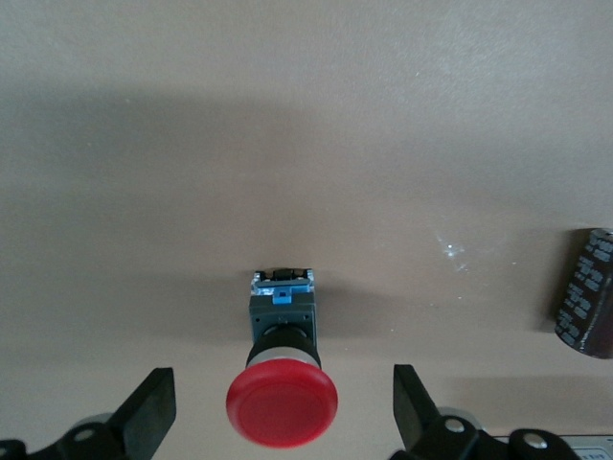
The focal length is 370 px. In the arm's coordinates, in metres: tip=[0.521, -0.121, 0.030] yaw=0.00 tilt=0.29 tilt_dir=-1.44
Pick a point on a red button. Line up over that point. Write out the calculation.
Red button: at (282, 402)
Going straight down, the gripper lands at: (286, 374)
Error right in the image ≈ 0.000 m
Error up in the image ≈ 0.021 m (as if seen from straight overhead; perspective puts the point's pixel below the landing spot)
Image right, in the arm's axes = (cos(yaw), sin(yaw)) = (cos(0.00), sin(0.00)) = (1.000, 0.000)
Image up, in the arm's axes = (-sin(yaw), cos(yaw)) = (0.000, 1.000)
Move = error right × image right + error up × image up = 0.000 × (1.000, 0.000) + 0.021 × (0.000, 1.000) = (0.000, 0.021) m
New position = tip + move = (0.521, -0.121) + (0.000, 0.021) = (0.521, -0.100) m
Distance to move = √(0.000² + 0.021²) = 0.021 m
Lined up to begin with (within 0.02 m)? 0.021 ≥ 0.02, so no
